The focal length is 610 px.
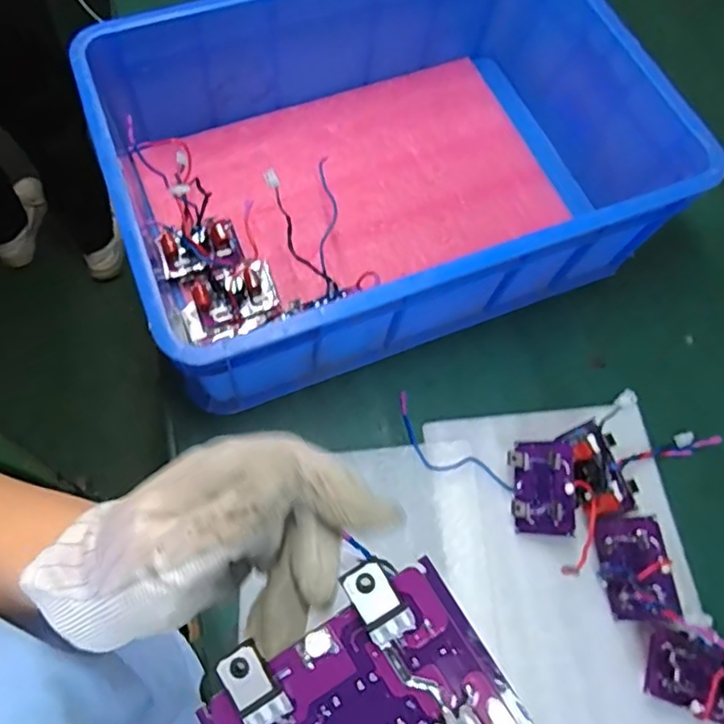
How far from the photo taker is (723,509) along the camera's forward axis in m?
0.706

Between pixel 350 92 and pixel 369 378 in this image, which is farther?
pixel 350 92

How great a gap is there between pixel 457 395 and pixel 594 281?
24.6 cm

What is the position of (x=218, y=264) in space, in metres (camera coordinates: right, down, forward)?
(-0.178, -0.121, 0.735)

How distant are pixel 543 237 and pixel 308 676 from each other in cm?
47.8

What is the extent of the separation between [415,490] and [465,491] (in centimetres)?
5.5

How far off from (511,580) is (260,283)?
43.3 centimetres

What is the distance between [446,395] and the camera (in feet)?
2.435

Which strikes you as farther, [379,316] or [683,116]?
[683,116]

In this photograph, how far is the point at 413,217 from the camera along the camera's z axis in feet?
2.620

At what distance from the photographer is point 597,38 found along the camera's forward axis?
29.00 inches

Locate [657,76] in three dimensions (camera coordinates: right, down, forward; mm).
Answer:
(334, -325, 684)

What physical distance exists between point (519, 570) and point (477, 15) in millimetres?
742

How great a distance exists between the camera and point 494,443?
0.708 m

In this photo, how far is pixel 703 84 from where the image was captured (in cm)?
112.4

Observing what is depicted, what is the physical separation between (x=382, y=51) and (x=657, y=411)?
0.605 meters

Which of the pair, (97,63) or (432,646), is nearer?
(432,646)

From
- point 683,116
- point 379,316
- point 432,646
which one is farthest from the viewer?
point 683,116

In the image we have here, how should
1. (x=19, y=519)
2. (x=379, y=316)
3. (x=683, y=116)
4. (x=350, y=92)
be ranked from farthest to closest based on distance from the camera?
1. (x=350, y=92)
2. (x=683, y=116)
3. (x=379, y=316)
4. (x=19, y=519)

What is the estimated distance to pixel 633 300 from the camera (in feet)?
2.653

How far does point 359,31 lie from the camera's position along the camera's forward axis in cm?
78.8

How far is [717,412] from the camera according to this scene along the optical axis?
29.92 inches

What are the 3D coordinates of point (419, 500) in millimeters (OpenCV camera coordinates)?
(61, 146, 665)
